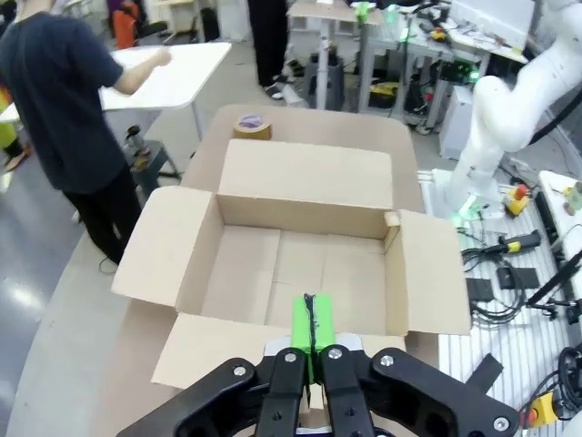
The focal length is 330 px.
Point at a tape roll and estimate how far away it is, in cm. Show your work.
Location: (251, 127)
Endpoints: (235, 125), (271, 127)
Size in pixels = √((271 − 235)² + (127 − 125)²) = 36 px
Real size ≈ 10.0 cm
Depth = focal length × real size / size in pixels = 330 × 10.0 / 36 = 91.7 cm
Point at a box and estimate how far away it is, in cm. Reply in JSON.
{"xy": [300, 220], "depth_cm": 66.4}
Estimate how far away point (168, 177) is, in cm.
196.1
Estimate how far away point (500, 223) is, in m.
0.88
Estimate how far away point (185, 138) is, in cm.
235.4
